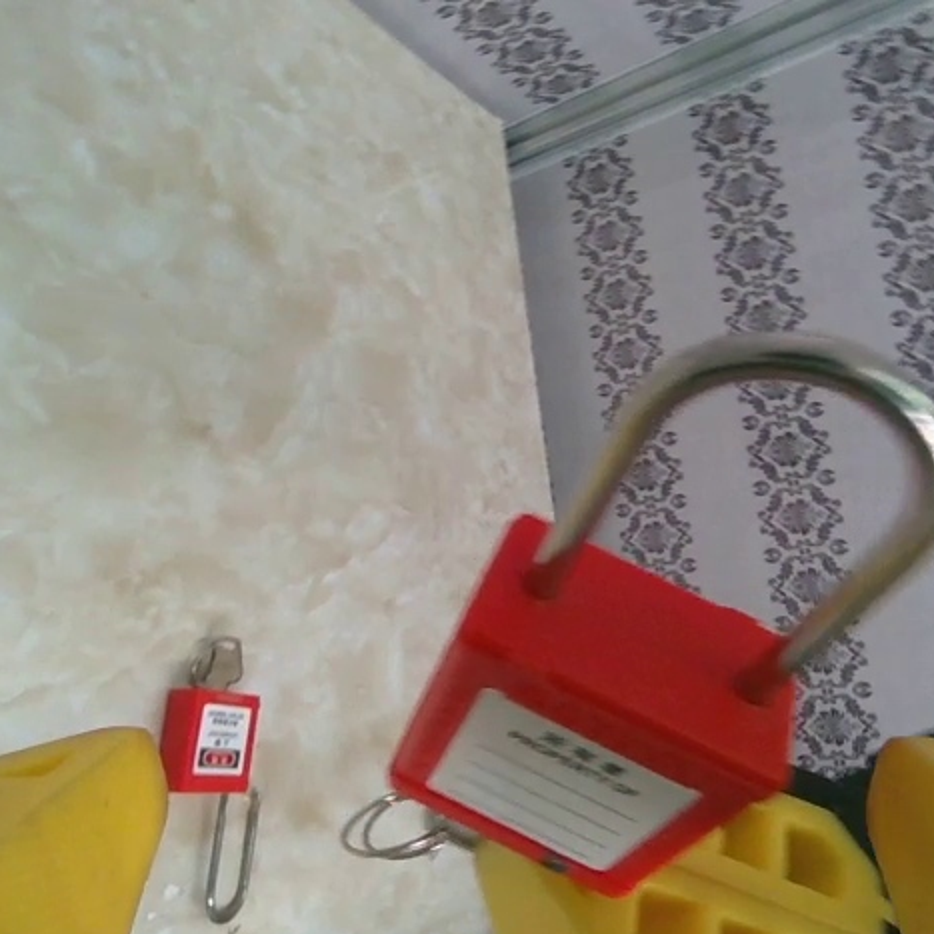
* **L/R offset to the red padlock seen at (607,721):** Right: 1.0 cm
